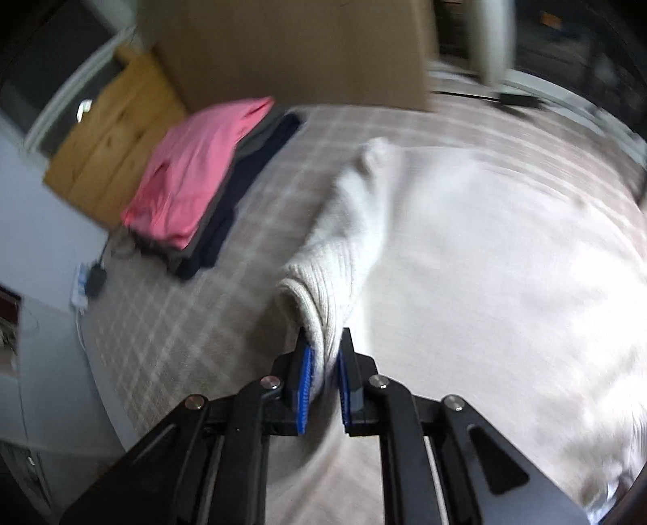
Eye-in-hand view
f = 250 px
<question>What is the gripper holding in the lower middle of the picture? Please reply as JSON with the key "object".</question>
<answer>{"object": "cream-coloured knitted fabric"}</answer>
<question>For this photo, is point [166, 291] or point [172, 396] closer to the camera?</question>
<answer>Point [172, 396]</answer>
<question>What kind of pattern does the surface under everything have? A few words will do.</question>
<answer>A beige plaid or checked pattern</answer>
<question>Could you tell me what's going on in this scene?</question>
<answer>A black two-fingered gripper with blue pads is pinching a fold of cream-coloured knitted fabric that is spread over a checked surface. Behind it to the left is a small stack of folded cloth items, next to some wooden boards. Dark window panes with pale frames show near the top corners.</answer>
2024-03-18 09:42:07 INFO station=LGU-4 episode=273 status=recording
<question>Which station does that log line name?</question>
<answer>The log line names station LGU-4.</answer>
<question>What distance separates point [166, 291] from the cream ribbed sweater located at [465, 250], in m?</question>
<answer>0.317 meters</answer>
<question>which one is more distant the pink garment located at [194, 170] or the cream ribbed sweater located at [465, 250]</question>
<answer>The pink garment</answer>
